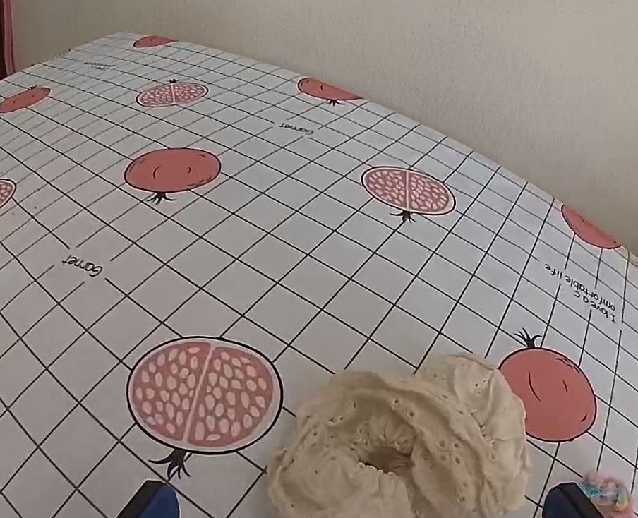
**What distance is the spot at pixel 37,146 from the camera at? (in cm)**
That's 32.6 cm.

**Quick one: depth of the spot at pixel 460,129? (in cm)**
The spot at pixel 460,129 sits about 46.4 cm away.

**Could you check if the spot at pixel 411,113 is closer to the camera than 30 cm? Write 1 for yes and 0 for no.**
0

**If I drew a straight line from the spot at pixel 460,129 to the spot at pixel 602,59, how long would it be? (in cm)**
approx 18.3 cm

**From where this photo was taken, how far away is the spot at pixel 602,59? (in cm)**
33.1 cm or so.

